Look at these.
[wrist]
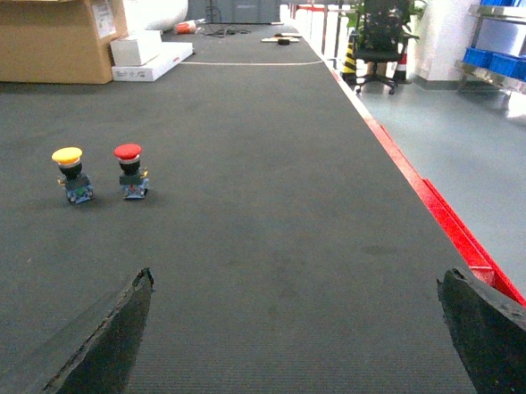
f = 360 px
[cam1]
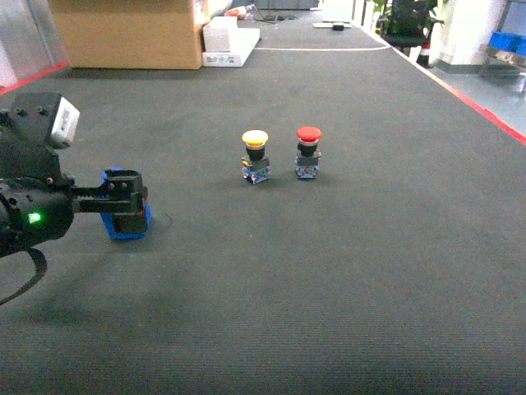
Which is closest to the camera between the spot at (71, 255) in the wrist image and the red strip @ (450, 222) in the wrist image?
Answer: The spot at (71, 255) in the wrist image
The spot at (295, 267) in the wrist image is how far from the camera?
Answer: About 0.417 metres
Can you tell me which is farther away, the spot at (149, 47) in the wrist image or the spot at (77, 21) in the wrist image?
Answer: The spot at (149, 47) in the wrist image
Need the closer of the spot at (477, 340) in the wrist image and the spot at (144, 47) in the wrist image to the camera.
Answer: The spot at (477, 340) in the wrist image
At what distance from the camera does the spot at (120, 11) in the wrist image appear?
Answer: About 1.207 metres
